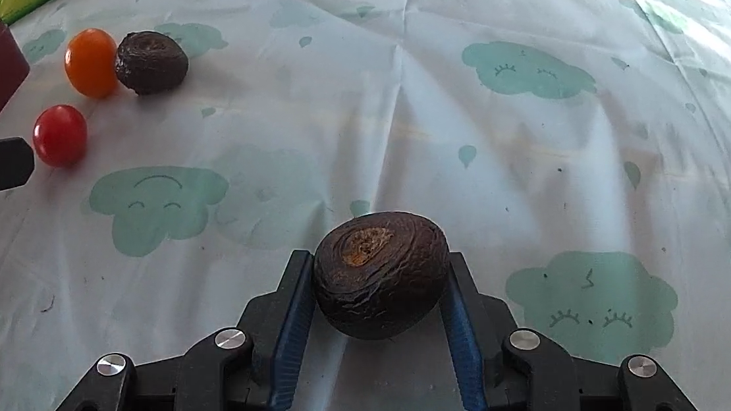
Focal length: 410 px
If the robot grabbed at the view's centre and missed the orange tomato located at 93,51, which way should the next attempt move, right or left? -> left
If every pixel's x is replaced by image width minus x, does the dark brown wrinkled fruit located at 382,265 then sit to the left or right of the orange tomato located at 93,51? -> left
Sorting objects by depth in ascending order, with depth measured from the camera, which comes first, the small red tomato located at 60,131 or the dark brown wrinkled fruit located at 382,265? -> the dark brown wrinkled fruit
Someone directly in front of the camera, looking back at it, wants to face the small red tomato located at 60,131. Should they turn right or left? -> right
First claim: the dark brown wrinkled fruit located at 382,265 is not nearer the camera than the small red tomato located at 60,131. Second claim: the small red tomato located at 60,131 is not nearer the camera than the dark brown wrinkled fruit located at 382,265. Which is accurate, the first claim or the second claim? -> the second claim
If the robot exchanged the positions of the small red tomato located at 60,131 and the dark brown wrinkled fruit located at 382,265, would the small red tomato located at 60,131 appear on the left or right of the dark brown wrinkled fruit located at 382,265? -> right
